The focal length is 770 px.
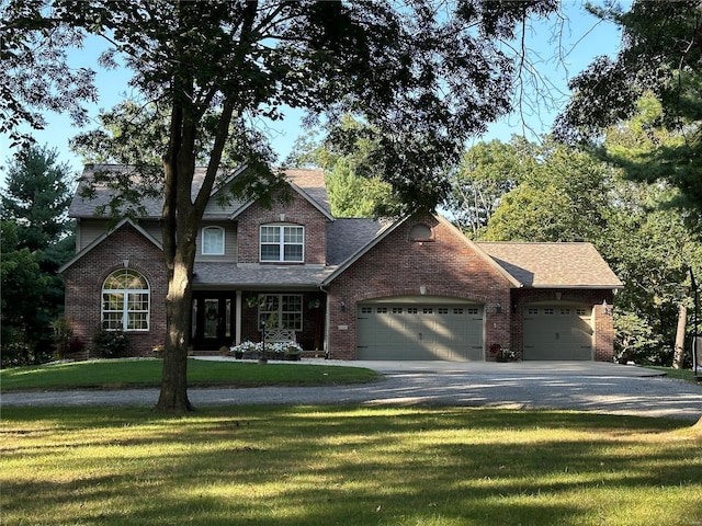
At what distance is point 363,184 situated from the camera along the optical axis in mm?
48938

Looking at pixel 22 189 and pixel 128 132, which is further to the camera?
pixel 22 189

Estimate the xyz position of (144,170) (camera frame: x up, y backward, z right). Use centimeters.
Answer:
(191, -1587, -426)

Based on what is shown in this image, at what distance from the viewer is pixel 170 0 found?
10984mm

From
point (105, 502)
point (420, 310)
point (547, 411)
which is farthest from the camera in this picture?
point (420, 310)

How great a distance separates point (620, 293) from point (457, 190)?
2011 centimetres

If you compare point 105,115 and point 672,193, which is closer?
point 105,115

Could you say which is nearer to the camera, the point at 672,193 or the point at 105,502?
the point at 105,502

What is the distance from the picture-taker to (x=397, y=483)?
688cm

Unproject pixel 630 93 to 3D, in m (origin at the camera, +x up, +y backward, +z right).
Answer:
(2.77, -12.60, 4.57)

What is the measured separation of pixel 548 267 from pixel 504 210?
1437 cm

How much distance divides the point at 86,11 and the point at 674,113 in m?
10.3

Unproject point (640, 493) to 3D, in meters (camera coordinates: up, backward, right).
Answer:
(-1.95, -6.50, 2.44)

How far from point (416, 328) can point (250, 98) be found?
1755cm

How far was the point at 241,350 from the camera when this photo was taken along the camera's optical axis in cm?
2683

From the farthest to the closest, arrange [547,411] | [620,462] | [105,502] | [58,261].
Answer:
[58,261]
[547,411]
[620,462]
[105,502]

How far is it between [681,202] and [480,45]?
28.7 ft

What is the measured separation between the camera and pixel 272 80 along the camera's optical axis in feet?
35.0

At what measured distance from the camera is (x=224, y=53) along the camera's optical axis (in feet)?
34.4

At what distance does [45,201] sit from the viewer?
39438 mm

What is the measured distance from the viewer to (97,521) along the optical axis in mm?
5508

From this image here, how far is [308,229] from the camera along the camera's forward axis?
30.1 meters

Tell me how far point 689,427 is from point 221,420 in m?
6.78
